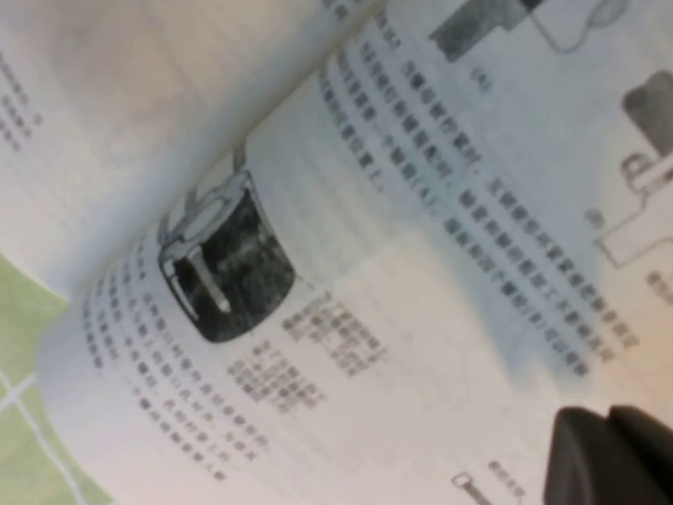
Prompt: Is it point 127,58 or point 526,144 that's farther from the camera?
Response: Farther: point 127,58

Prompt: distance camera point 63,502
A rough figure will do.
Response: About 22 cm from the camera.

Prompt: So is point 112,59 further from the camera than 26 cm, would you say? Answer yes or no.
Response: no

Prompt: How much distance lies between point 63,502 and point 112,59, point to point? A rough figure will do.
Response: Straight line: 14 cm.

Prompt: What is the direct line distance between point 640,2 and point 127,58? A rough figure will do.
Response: My estimate is 11 cm.

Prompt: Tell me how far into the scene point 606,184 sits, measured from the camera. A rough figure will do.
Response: 12 cm.

